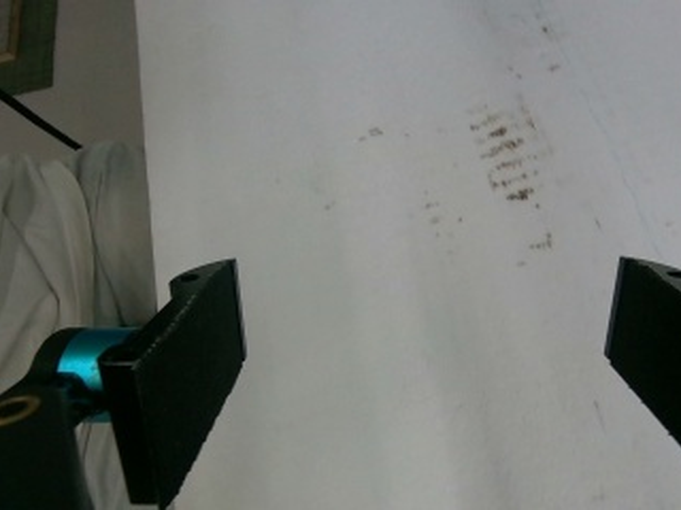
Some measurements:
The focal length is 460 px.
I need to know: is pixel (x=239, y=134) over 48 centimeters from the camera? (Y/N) N.
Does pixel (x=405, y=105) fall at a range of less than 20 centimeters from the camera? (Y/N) N.
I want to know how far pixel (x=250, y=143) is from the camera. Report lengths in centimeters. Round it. It's roughly 33 centimeters from the lens.
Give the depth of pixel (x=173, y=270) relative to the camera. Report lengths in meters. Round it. Somewhere near 0.31 meters.
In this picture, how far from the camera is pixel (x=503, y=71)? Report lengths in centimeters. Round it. It's about 30 centimeters away.
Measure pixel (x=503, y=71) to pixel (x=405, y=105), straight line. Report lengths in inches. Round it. 3 inches
